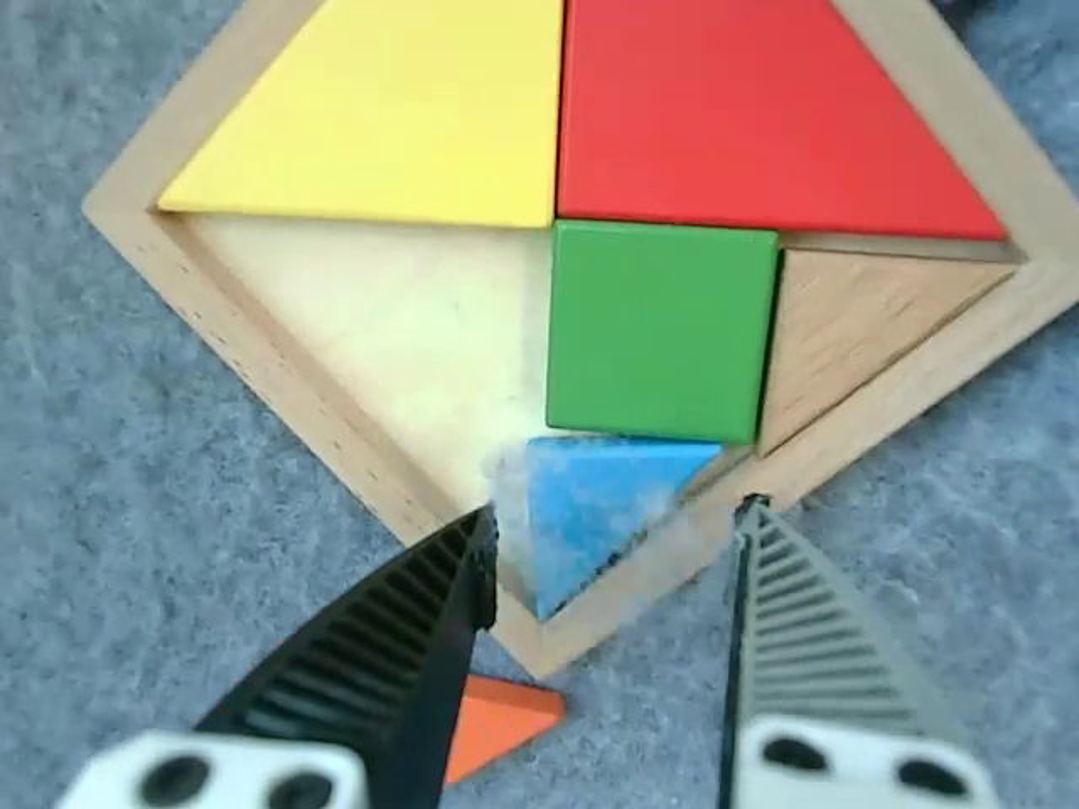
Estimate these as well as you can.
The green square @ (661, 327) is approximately 1.4 inches in width.
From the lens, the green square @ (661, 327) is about 4.8 inches away.
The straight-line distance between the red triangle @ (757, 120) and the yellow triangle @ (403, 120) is 2.1 inches.
